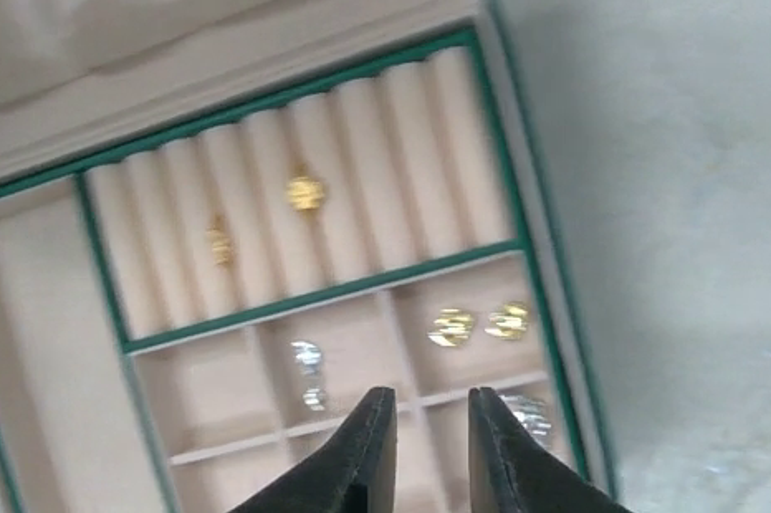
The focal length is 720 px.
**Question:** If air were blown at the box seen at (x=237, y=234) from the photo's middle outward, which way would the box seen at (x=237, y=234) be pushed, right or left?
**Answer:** left

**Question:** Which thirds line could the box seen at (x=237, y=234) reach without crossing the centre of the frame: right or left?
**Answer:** left

